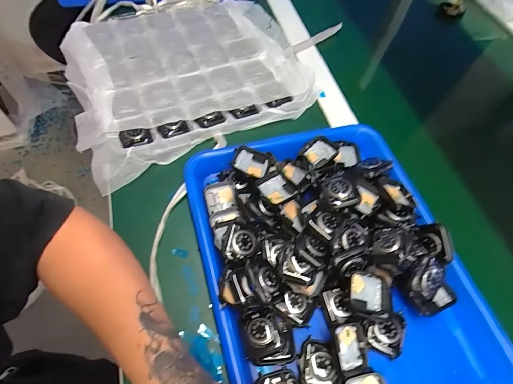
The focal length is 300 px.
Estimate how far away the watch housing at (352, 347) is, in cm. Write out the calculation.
Endpoints: (346, 324), (355, 372)
True span: about 4.5 cm
Apparent span = sqrt((355 - 346)^2 + (372 - 324)^2) = 49 px
Depth = focal length * true span / apparent span = 300 * 4.5 / 49 = 27.6 cm
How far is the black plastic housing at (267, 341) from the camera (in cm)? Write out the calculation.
Endpoints: (267, 308), (267, 365)
True span: about 5.3 cm
Apparent span = 365 - 308 = 57 px
Depth = focal length * true span / apparent span = 300 * 5.3 / 57 = 27.9 cm
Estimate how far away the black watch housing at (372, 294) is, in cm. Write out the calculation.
Endpoints: (370, 273), (370, 316)
True span: about 4.1 cm
Apparent span = 316 - 273 = 43 px
Depth = focal length * true span / apparent span = 300 * 4.1 / 43 = 28.6 cm
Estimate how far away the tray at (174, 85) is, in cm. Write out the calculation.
Endpoints: (75, 147), (296, 57)
True span: about 36.5 cm
Apparent span = sqrt((296 - 75)^2 + (147 - 57)^2) = 239 px
Depth = focal length * true span / apparent span = 300 * 36.5 / 239 = 45.8 cm
